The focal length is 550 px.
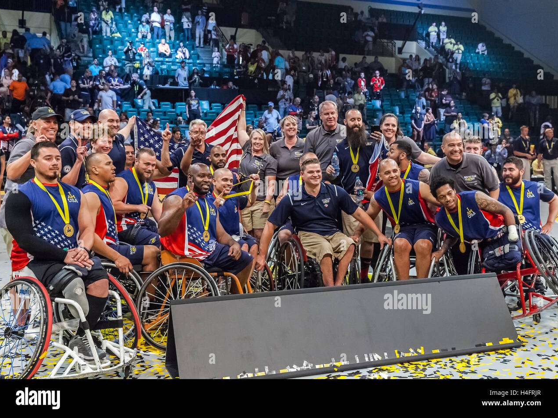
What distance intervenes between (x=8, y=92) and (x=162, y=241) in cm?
1042

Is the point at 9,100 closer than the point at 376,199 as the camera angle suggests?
No

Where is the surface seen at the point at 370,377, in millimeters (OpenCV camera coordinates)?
(541, 995, 3274)

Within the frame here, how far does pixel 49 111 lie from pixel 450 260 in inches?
136

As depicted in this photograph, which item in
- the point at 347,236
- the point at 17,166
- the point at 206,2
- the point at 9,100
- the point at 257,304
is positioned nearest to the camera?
the point at 257,304

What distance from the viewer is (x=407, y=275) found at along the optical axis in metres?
4.59

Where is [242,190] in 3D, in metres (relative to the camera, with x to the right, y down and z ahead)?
(-0.39, -0.20, 5.94)

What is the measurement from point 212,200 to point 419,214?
1.77m

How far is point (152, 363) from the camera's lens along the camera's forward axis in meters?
3.58

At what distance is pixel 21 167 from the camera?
12.9 feet

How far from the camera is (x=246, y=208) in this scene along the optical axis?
237 inches

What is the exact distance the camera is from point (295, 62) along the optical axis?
55.3ft

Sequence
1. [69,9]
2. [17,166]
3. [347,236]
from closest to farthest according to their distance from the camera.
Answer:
1. [17,166]
2. [347,236]
3. [69,9]

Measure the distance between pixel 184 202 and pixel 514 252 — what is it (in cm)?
259

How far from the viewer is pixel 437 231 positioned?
478 cm

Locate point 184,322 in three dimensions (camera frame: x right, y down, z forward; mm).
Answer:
(-524, 628, 3070)

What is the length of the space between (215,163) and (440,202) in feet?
7.11

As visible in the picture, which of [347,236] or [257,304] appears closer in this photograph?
[257,304]

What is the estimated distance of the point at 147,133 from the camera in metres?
6.82

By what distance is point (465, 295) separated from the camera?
368 centimetres

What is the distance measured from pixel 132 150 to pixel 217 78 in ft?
32.3

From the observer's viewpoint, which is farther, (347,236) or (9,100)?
(9,100)

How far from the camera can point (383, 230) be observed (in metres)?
5.84
